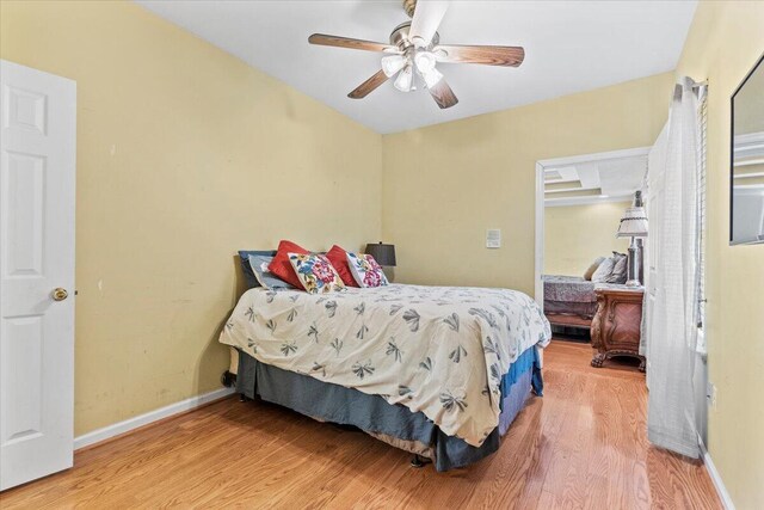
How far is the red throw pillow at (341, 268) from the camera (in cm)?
316.8
